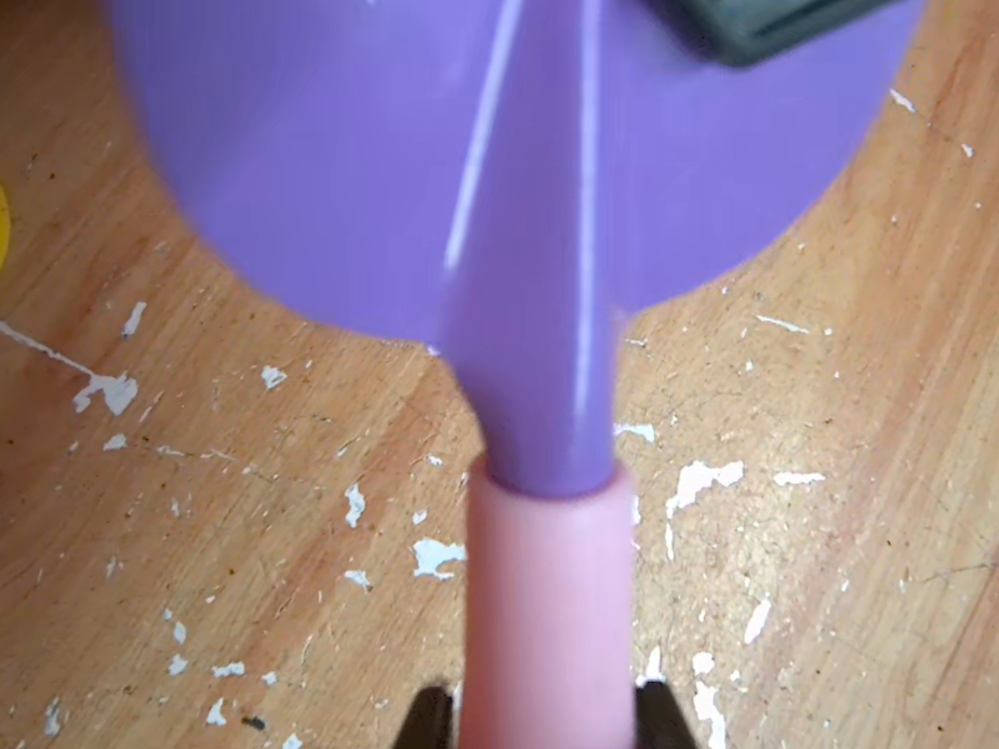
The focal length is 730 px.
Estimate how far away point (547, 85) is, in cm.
6.0
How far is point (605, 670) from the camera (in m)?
0.073
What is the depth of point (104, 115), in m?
0.222
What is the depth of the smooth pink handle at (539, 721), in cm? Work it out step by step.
Actual size ≈ 1.8 cm
Opposite edges: (460, 719), (634, 724)
Size in pixels = √((634 - 460)² + (724 - 719)²) = 174 px
Distance = focal length × actual size / size in pixels = 730 × 1.8 / 174 = 7.6 cm
